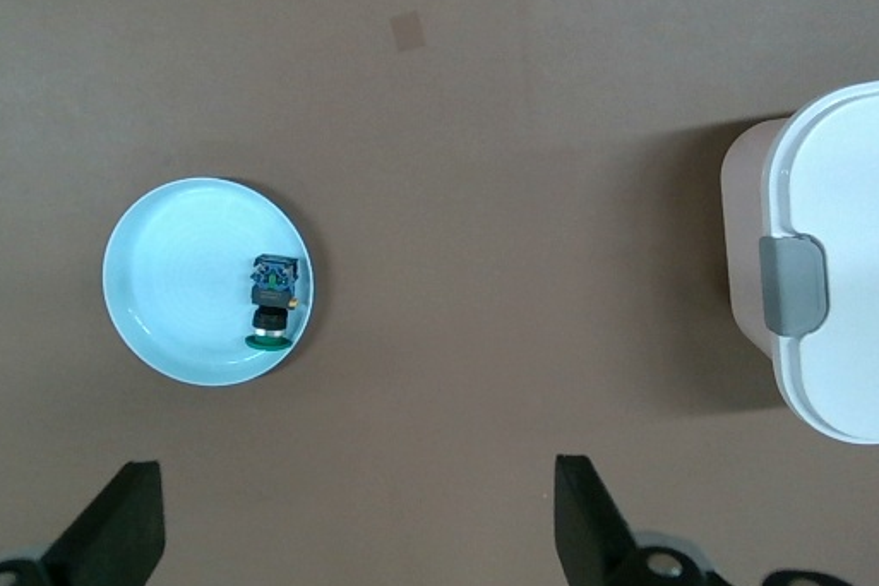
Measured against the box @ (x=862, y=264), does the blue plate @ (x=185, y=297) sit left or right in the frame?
left
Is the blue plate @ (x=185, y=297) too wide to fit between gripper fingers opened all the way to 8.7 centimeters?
yep
